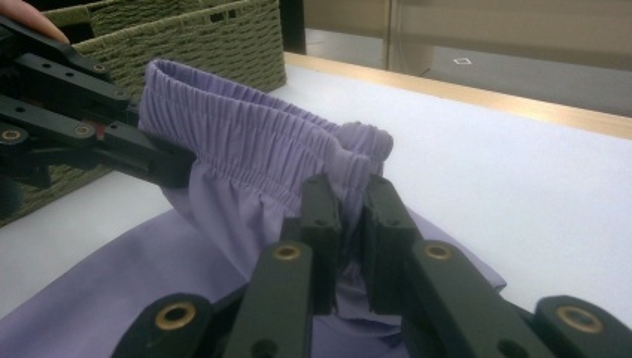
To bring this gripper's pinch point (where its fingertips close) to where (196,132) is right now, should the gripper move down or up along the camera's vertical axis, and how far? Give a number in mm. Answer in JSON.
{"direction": "up", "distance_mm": 25}

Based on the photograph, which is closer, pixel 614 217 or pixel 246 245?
pixel 246 245

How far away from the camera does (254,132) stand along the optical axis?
4.80 inches

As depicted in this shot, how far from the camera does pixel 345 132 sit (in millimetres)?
106

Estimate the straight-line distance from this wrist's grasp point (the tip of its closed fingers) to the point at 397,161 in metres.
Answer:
0.212

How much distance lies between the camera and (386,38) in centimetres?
171.4

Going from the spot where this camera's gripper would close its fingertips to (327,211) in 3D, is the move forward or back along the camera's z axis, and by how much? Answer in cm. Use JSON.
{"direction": "back", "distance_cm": 3.0}

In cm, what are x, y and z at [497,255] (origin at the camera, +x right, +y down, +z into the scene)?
(12.3, 5.2, 21.9)

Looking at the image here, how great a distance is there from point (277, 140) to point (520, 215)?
0.706ft

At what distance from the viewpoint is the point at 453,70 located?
217.3 cm

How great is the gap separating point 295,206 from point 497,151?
0.882ft

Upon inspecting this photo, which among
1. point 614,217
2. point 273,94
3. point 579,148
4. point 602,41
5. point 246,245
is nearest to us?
point 246,245

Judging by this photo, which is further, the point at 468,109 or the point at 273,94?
the point at 273,94

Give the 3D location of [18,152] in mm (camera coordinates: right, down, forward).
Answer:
(-119, -11, 129)

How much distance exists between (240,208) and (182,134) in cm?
3.9

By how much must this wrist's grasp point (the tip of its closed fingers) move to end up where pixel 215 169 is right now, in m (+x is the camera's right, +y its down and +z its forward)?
(-0.050, -0.011, 0.021)

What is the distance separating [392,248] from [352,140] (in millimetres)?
40

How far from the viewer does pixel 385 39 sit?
1.720 m

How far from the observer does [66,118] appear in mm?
139

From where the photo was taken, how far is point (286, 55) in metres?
0.633

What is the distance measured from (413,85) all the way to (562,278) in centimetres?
35.5

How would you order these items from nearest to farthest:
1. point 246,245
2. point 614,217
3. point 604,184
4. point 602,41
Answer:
point 246,245
point 614,217
point 604,184
point 602,41

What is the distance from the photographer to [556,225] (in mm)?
235

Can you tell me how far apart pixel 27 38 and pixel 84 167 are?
0.235 ft

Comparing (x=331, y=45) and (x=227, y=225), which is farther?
(x=331, y=45)

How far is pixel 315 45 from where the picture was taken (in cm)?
276.1

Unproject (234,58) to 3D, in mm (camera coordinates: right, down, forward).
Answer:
(-100, -148, 400)
